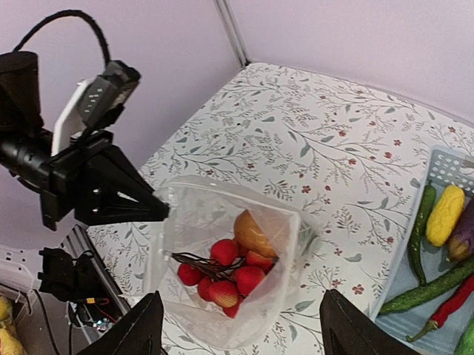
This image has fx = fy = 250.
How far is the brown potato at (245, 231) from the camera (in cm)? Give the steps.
Real span ~ 6.2 cm
Opposite edges: (236, 218), (263, 256)
Span in pixels = sqrt((263 - 236)**2 + (256 - 218)**2) = 47 px
Distance from the camera = focal length * real span / span in pixels = 250 * 6.2 / 47 = 33.0 cm
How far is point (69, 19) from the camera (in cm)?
38.3
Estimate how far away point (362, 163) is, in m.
0.433
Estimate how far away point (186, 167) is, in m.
0.573
